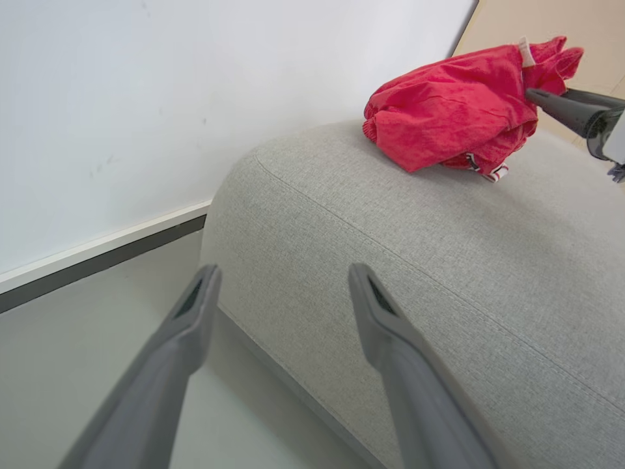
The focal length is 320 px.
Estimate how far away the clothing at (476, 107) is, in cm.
36.5
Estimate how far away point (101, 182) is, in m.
0.501
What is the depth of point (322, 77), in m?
0.789
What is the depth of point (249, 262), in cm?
39.1
